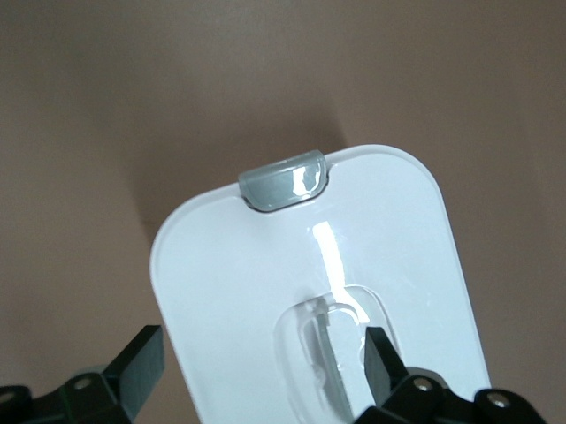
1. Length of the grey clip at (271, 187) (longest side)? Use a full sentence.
The estimated length of the grey clip at (271, 187) is 0.064 meters.
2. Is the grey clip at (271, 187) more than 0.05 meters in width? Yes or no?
No
